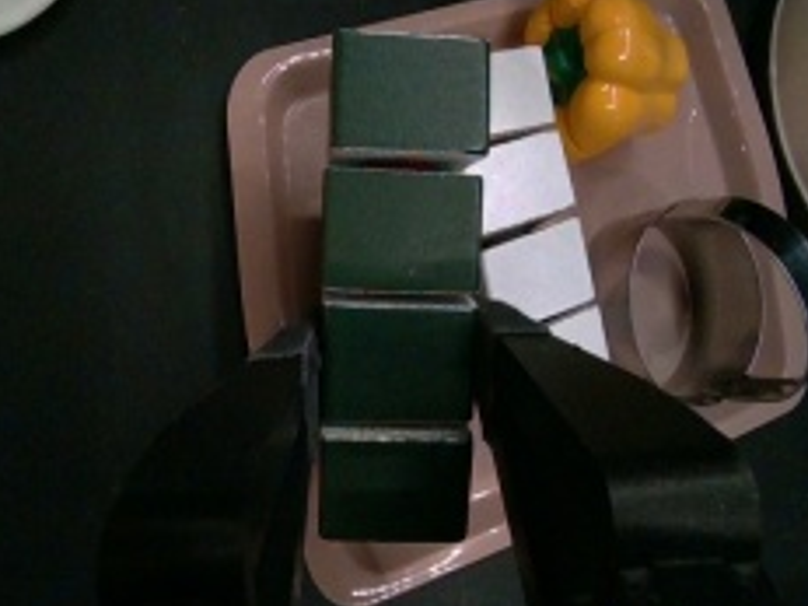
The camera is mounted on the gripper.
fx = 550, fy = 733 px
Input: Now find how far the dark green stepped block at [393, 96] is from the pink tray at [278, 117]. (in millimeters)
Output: 75mm
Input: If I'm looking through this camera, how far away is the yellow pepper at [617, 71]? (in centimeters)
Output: 16.6cm
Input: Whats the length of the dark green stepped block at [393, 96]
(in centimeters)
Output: 3.3cm
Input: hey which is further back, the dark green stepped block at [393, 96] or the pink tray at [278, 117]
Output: The pink tray
